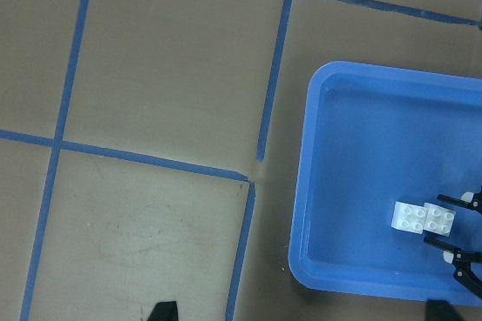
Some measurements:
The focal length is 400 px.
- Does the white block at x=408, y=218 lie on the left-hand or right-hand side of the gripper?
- Looks like right.
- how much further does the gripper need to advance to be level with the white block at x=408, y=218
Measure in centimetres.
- That'd be 31.8 cm.
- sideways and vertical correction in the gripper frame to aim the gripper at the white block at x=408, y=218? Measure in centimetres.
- It's 14.6 cm to the right and 4.9 cm down.
